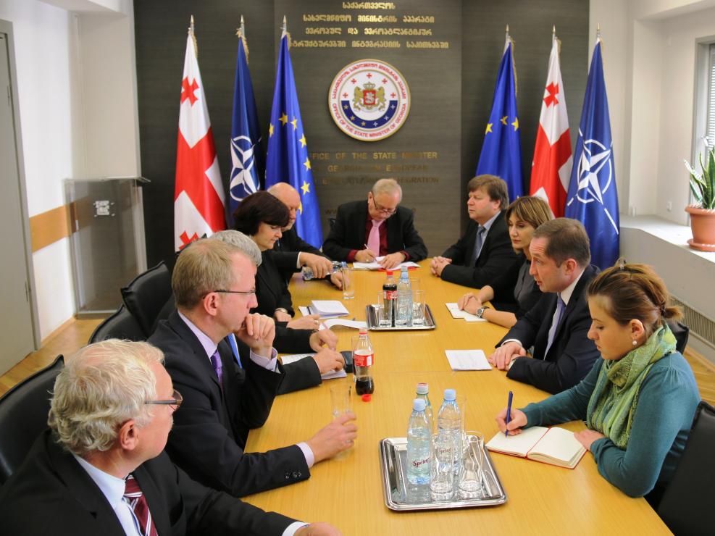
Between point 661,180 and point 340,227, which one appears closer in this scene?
point 340,227

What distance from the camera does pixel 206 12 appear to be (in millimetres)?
6393

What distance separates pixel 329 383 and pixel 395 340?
2.05 feet

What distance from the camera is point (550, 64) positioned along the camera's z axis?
6.32m

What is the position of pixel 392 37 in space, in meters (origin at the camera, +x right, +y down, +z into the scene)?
(0.30, -2.02, 6.32)

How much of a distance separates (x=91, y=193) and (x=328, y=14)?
2.55 metres

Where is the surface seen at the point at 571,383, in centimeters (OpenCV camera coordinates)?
(81, 43, 272)

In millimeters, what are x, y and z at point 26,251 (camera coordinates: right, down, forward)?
(-2434, -120, 5313)

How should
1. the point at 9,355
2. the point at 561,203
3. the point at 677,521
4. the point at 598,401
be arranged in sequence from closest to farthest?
1. the point at 677,521
2. the point at 598,401
3. the point at 9,355
4. the point at 561,203

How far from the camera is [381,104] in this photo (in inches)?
253

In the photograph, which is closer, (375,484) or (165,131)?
(375,484)

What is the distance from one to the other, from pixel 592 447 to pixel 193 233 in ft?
15.3

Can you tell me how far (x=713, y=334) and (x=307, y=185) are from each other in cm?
340

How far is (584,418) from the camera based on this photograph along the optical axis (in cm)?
248

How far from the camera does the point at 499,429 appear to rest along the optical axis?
244 centimetres

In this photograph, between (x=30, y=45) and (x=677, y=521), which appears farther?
(x=30, y=45)

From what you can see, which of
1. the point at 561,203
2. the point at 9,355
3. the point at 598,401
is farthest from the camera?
the point at 561,203

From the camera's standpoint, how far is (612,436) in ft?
7.17

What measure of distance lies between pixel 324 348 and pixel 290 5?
4075 mm

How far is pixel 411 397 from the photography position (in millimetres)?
2717

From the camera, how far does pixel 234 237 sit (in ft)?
10.3

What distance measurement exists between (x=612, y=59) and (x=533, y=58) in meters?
0.71

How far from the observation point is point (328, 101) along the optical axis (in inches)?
251
